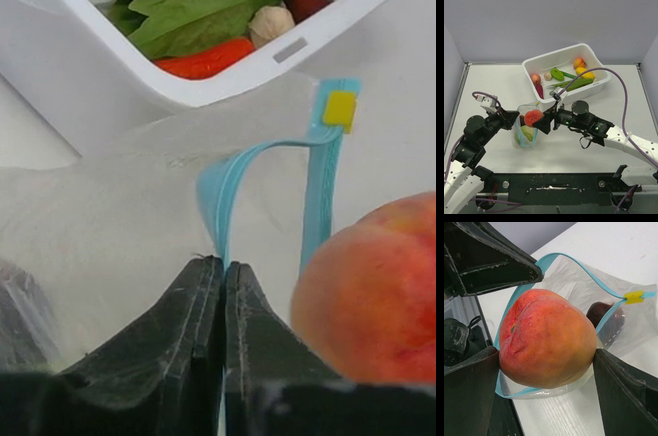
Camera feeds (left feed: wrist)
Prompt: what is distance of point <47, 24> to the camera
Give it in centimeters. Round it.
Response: 34

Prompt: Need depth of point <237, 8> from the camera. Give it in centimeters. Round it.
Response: 53

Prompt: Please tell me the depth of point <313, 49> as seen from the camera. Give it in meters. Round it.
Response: 0.38

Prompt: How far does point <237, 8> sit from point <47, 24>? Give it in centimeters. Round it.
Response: 23

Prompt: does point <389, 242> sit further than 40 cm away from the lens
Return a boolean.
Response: false

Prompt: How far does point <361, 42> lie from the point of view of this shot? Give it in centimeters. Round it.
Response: 66

